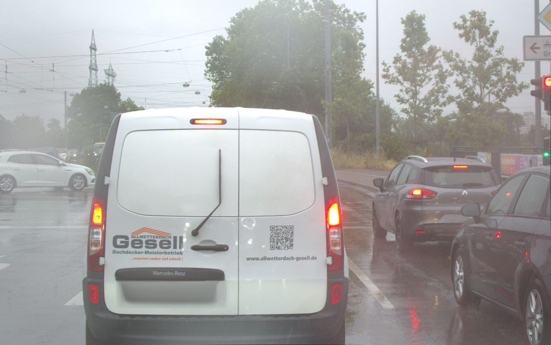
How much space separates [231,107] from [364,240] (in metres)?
1.20

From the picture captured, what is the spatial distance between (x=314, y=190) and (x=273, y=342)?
3.21 ft

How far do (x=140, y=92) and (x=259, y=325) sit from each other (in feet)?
5.37

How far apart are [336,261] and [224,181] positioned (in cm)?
87

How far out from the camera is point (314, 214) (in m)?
6.22

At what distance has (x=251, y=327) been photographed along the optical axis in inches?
241

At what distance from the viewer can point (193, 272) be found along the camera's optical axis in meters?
6.16

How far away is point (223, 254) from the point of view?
6.14 metres

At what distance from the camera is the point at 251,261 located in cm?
618

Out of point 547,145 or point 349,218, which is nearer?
point 349,218

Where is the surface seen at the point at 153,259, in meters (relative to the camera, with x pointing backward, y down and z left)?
(-6.15, 0.56, 0.75)

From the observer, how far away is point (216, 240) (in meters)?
6.17

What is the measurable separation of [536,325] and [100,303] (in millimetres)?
3104

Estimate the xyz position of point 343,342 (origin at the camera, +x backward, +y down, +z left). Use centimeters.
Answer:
(-621, 109, -44)

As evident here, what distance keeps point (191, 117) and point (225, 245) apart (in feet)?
2.72

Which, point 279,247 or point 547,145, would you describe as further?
point 547,145

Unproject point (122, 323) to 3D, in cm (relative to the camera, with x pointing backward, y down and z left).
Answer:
(-612, 95, 94)

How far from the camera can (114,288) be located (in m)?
6.19

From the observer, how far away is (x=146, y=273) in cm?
616

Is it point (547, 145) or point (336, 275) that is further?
point (547, 145)

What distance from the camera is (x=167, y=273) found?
615 centimetres
